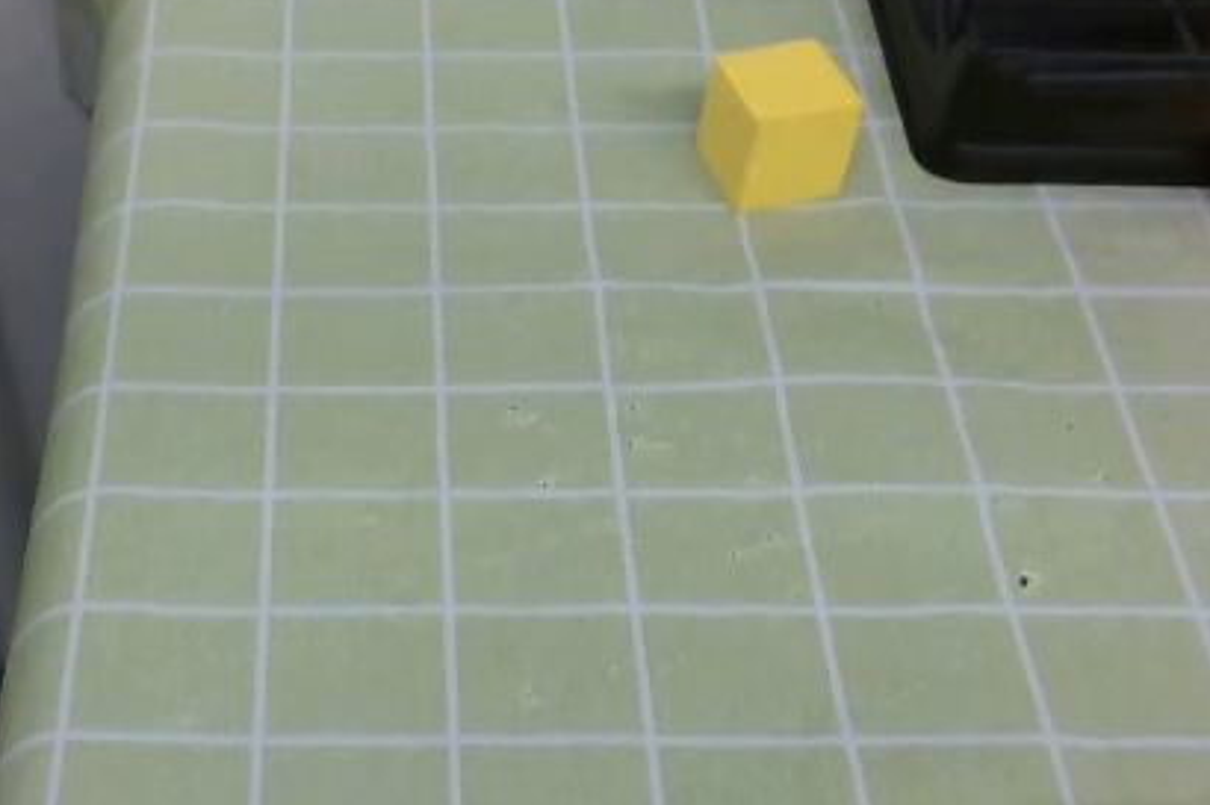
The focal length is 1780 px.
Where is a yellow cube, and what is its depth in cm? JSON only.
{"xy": [783, 116], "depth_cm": 55.8}
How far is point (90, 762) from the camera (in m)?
0.449
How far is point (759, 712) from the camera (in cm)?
45.2
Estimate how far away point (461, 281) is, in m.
0.567
